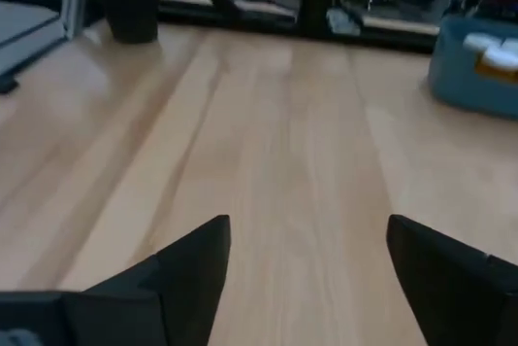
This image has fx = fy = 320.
In this image, should the gripper shift left or right to widen the gap between itself and the round white cap @ (500, 58)?
left
Hey, if I want the gripper to line up with the round white cap @ (500, 58), should it head down or up in the picture?
up
